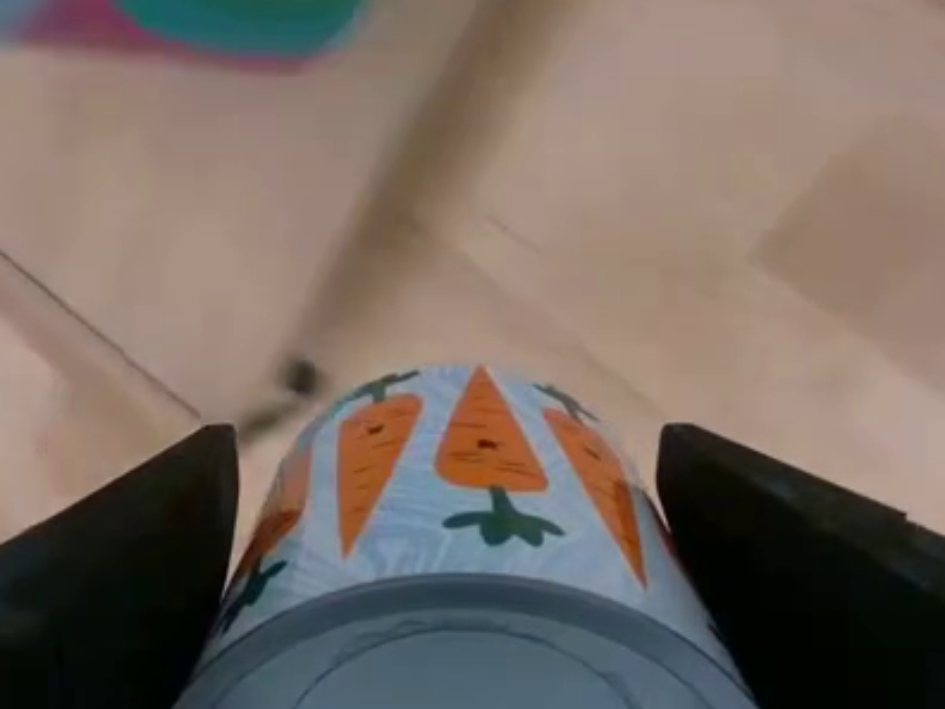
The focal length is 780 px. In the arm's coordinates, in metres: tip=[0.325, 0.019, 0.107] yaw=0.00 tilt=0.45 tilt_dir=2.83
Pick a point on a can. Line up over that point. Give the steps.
Can: at (464, 605)
Going straight down, the gripper lands at: (461, 451)
Gap right in the image ≈ 0.014 m
Gap up in the image ≈ 0.004 m
Image right, in the arm's axes = (cos(yaw), sin(yaw)) = (cos(0.00), sin(0.00)) = (1.000, 0.000)
Image up, in the arm's axes = (-sin(yaw), cos(yaw)) = (0.000, 1.000)
Move = gap right * image right + gap up * image up = 0.014 * (1.000, 0.000) + 0.004 * (0.000, 1.000) = (0.014, 0.004) m
New position = tip + move = (0.325, 0.019) + (0.014, 0.004) = (0.339, 0.023) m
Distance to move = sqrt(0.014^2 + 0.004^2) = 0.015 m
Already lined up (within 0.02 m)? 0.015 < 0.02, so yes
